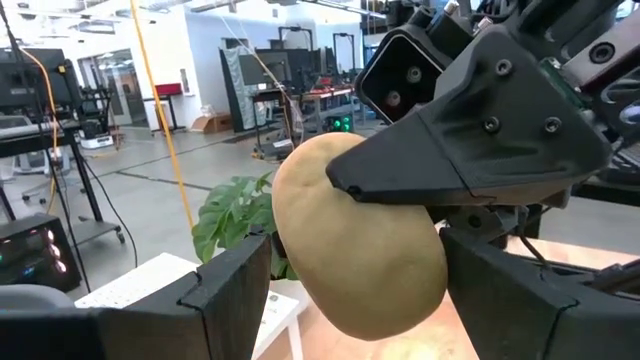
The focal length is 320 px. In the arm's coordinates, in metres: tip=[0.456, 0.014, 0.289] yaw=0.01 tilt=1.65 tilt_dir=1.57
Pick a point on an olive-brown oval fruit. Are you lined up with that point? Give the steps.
Olive-brown oval fruit: at (365, 251)
Spot straight below the gripper: (352, 239)
Offset right in the picture: about 0.002 m
Offset up in the picture: about -0.021 m
Picture right, in the arm's axes = (cos(yaw), sin(yaw)) = (cos(0.01), sin(0.01)) = (1.000, 0.010)
Picture up, in the arm's axes = (-sin(yaw), cos(yaw)) = (-0.010, 1.000)
Move = offset right * picture right + offset up * picture up = 0.002 * (1.000, 0.010) + (-0.021) * (-0.010, 1.000) = (0.002, -0.021) m
Goal = tip + move = (0.456, 0.014) + (0.002, -0.021) = (0.458, -0.007) m
Distance to move = sqrt(0.002^2 + (-0.021)^2) = 0.021 m
Lined up (within 0.02 m)? 0.021 >= 0.02, so no
